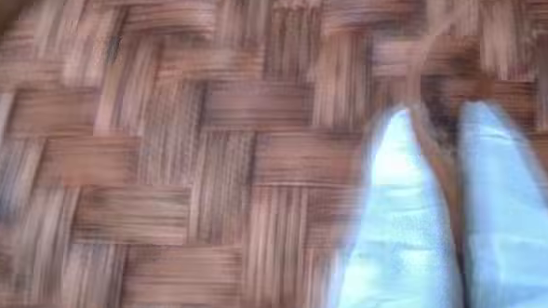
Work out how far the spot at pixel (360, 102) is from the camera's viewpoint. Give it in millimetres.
144 millimeters
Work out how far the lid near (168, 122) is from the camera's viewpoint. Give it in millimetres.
150 millimeters
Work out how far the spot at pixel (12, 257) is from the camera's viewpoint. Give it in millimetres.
146 millimeters
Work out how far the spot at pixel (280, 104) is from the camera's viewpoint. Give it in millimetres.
146 millimeters
